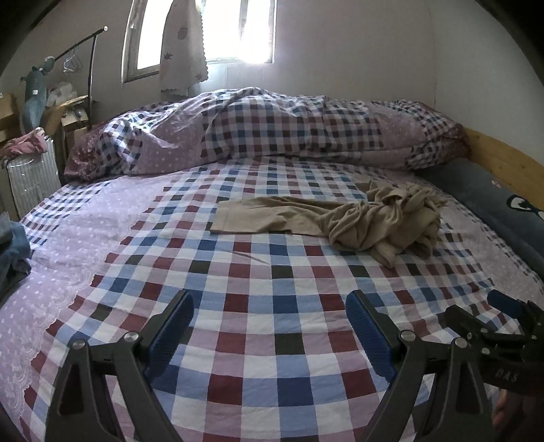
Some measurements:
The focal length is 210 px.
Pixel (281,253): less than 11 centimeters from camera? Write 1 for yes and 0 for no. 0
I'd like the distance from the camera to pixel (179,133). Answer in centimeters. The camera's distance to pixel (179,133) comes out to 56.7 centimeters.
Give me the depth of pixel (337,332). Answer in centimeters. Pixel (337,332) lies at roughly 17.5 centimeters from the camera.
